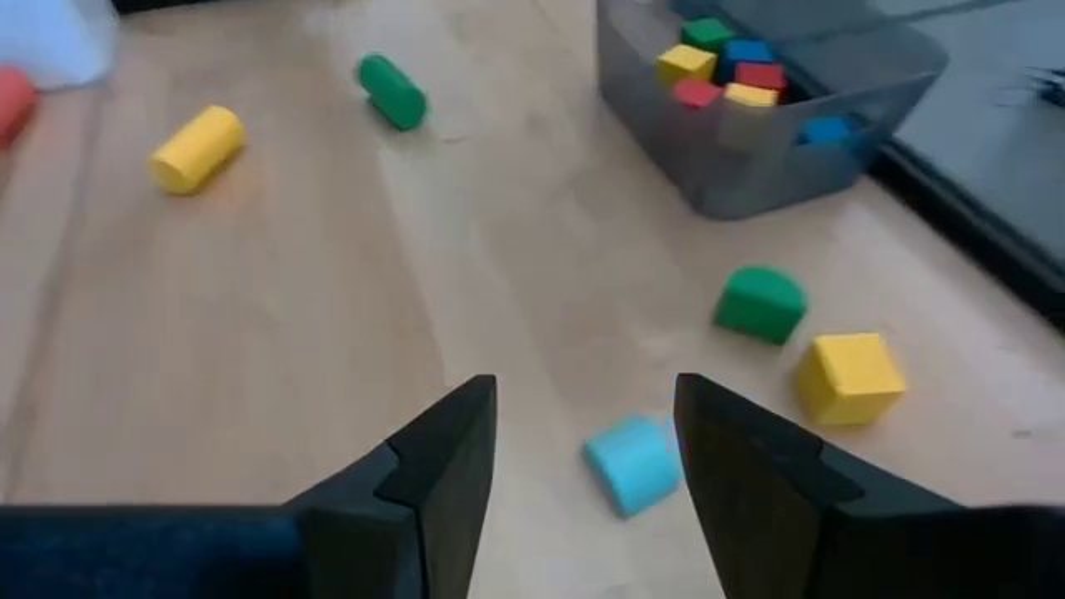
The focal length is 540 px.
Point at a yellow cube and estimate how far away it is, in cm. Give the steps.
Location: (849, 376)
Opposite edges: (851, 335), (851, 423)
Apparent size = 423 - 335 = 88 px
Actual size ≈ 3.9 cm
Depth = focal length · actual size / apparent size = 540 · 3.9 / 88 = 23.9 cm
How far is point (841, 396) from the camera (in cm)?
22.5
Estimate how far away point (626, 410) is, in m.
0.252
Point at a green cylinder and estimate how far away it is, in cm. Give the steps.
Location: (396, 99)
Opposite edges: (375, 107), (406, 77)
Apparent size = √((406 - 375)² + (107 - 77)²) = 43 px
Actual size ≈ 3.1 cm
Depth = focal length · actual size / apparent size = 540 · 3.1 / 43 = 38.9 cm
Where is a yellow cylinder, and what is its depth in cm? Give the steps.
Location: (190, 157)
Opposite edges: (161, 186), (233, 114)
Apparent size = √((233 - 161)² + (186 - 114)²) = 102 px
Actual size ≈ 6.7 cm
Depth = focal length · actual size / apparent size = 540 · 6.7 / 102 = 35.5 cm
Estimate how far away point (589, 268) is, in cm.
30.6
